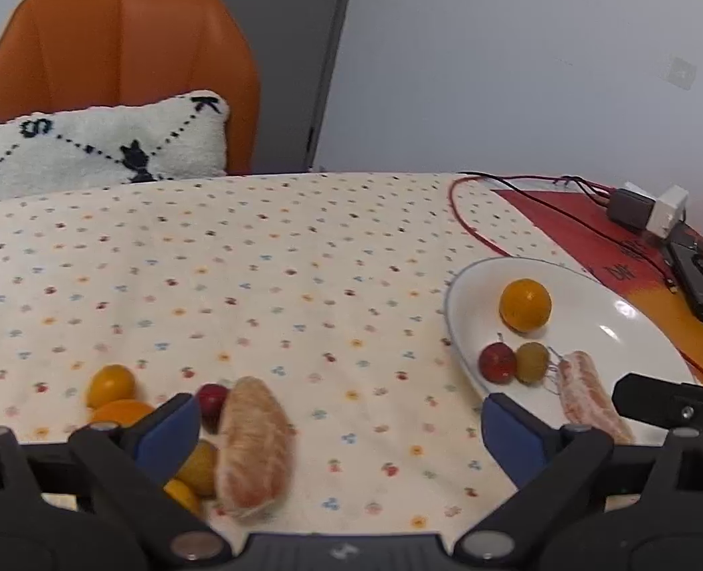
the peeled grapefruit wedge located at [256, 447] observed depth:
8.4 inches
shallower of the small red fruit located at [213, 400] and pixel [224, 352]:
The small red fruit located at [213, 400]
distant one of pixel [362, 159], pixel [667, 486]:
Pixel [362, 159]
pixel [124, 3] or pixel [186, 481] nearer camera:
Pixel [186, 481]
